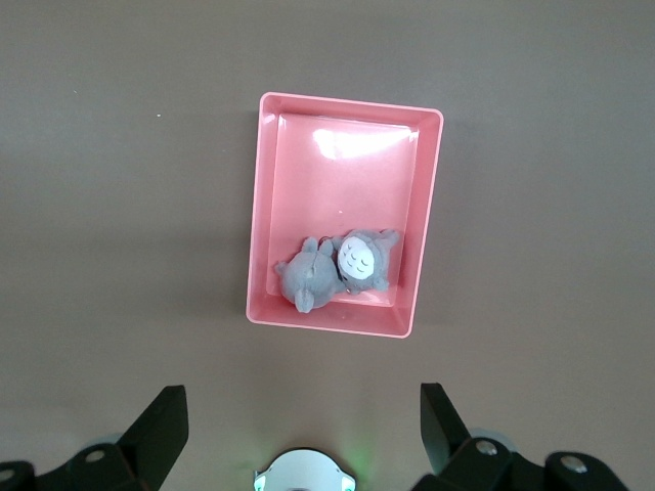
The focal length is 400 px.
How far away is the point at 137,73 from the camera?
602mm

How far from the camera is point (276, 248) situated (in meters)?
0.66

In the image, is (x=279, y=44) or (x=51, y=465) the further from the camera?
(x=51, y=465)

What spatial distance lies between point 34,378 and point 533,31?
3.337 ft

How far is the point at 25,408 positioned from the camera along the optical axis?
72.6cm

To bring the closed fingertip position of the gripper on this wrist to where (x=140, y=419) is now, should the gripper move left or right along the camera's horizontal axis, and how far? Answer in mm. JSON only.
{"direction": "left", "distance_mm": 48}

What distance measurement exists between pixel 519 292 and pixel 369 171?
0.32 m

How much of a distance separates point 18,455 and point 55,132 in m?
0.61

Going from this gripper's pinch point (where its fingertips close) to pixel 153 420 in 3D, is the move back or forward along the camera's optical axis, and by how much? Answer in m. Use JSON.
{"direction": "back", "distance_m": 0.042}

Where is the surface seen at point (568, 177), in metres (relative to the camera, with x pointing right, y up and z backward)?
(0.377, 0.110, -0.621)

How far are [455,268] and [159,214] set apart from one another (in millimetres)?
497

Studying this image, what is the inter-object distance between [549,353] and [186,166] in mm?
688

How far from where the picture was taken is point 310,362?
2.283ft

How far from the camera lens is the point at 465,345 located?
683mm

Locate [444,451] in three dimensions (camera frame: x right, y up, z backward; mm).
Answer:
(34, -61, -117)

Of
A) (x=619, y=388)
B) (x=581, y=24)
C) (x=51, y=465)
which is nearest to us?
(x=581, y=24)

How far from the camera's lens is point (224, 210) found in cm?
64.3

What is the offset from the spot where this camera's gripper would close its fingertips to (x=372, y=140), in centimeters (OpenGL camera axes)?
(7.7, 22.5, -45.2)

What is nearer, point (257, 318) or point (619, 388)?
point (257, 318)

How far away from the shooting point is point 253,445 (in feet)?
2.40

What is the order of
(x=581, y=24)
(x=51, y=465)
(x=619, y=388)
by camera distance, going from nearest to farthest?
(x=581, y=24), (x=619, y=388), (x=51, y=465)

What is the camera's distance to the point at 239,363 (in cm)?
69.9

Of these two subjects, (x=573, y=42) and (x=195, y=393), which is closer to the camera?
(x=573, y=42)

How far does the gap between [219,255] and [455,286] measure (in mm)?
398

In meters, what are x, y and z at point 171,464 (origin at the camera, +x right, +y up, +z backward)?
(-0.053, -0.073, -0.132)

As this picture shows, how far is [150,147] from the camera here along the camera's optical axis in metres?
0.62

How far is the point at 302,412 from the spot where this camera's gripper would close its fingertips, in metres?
0.60
